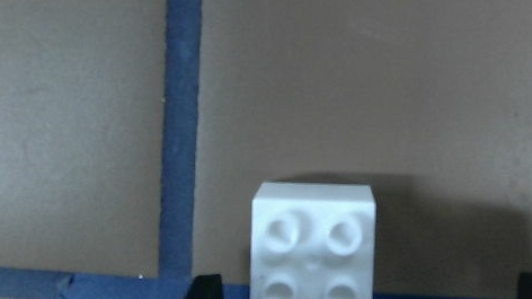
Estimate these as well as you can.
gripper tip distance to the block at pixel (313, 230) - 34 mm
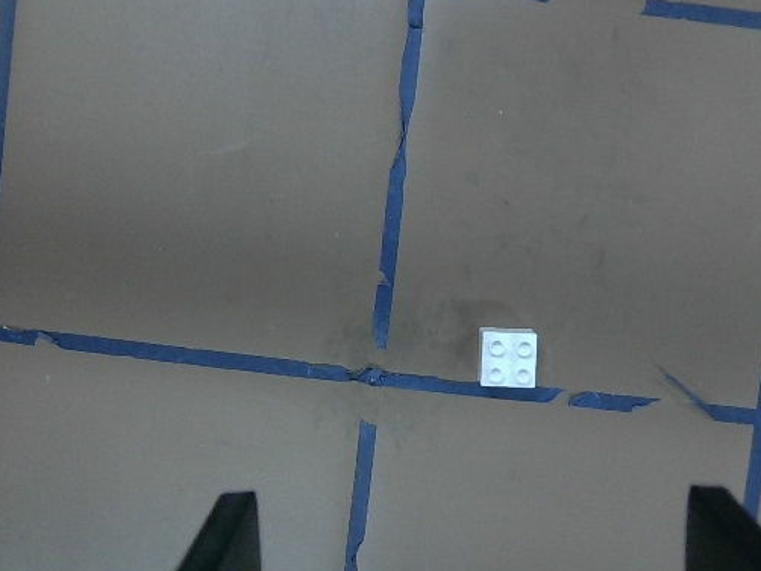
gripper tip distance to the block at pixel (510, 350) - 250 mm
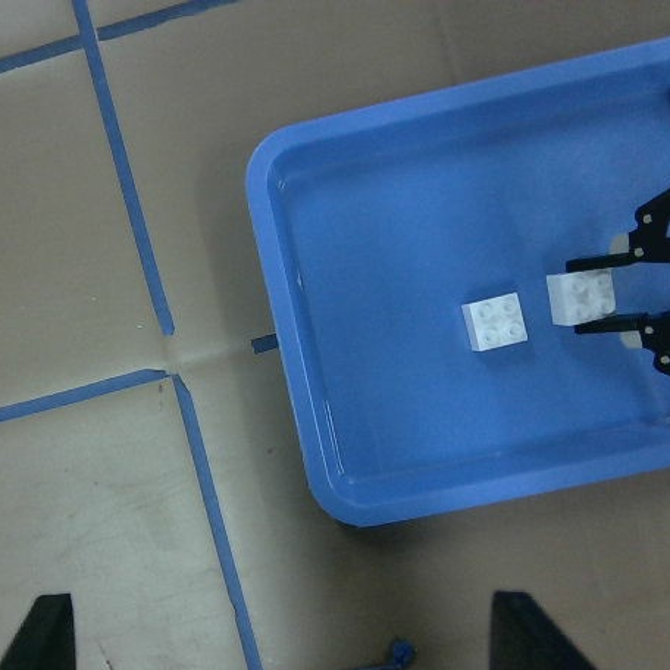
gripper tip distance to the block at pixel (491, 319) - 349 mm
